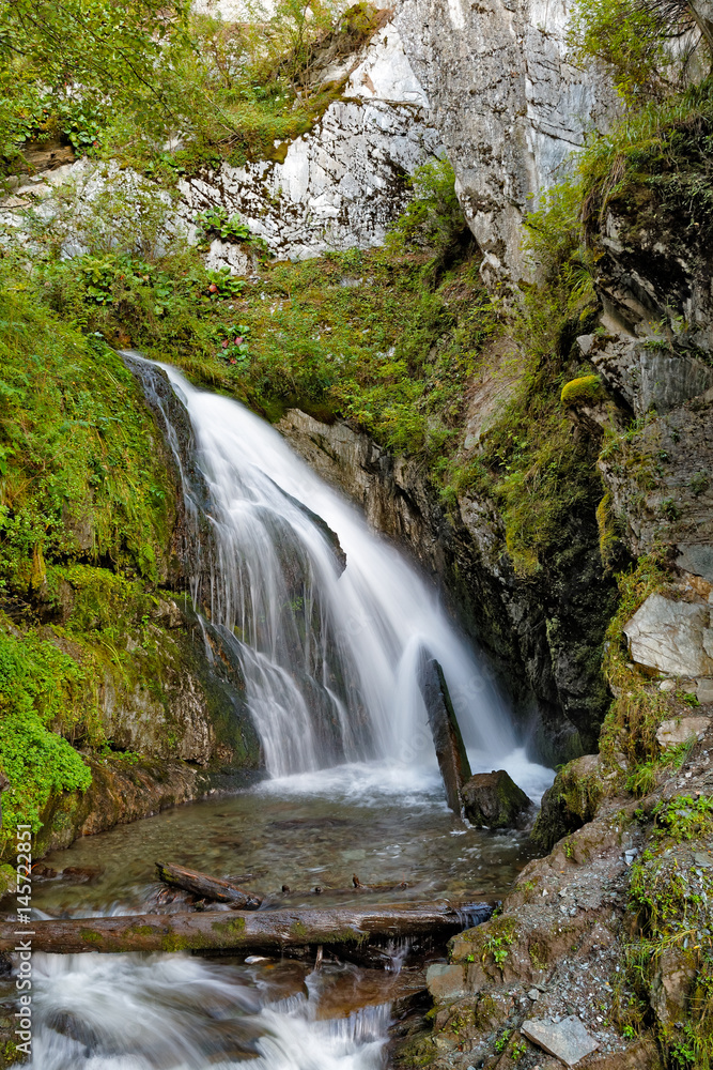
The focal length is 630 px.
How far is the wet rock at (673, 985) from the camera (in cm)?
257.0
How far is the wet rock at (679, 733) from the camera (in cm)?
379.3
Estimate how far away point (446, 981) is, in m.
3.197
